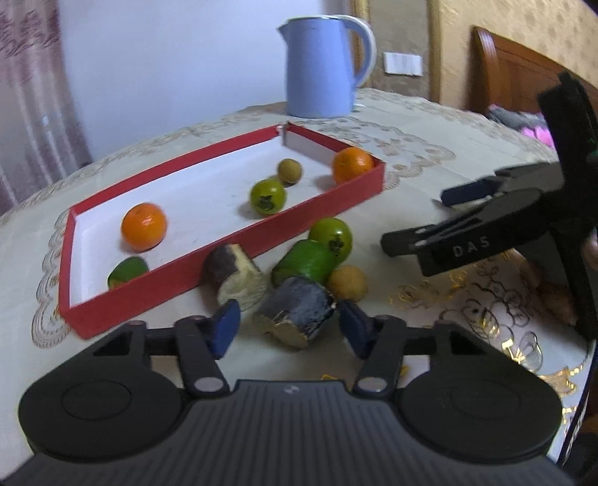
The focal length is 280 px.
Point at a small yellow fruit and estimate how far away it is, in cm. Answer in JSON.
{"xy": [348, 282], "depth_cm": 16.4}
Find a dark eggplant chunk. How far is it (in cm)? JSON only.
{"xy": [295, 318], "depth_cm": 13.5}
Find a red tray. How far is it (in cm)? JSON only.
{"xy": [150, 295], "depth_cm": 16.9}
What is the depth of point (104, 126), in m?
0.963
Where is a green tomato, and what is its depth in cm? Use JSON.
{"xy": [333, 236], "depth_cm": 18.7}
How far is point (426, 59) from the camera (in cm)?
88.0
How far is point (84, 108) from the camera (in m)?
0.884
